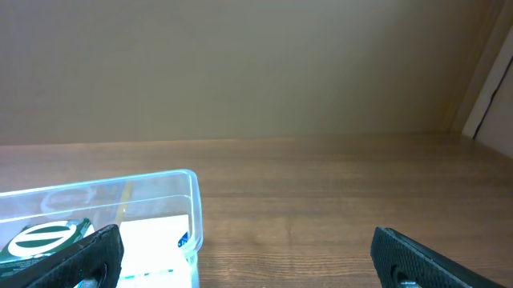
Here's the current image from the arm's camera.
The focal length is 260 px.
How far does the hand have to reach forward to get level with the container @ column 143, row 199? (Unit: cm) 19.8
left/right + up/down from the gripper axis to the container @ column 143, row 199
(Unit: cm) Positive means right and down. -14.3, 13.2
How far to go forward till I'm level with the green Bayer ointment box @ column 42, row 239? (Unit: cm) 12.4
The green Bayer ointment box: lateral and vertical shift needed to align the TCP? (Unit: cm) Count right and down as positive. -21.7, 12.7
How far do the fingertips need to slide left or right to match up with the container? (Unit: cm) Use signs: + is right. -14.3
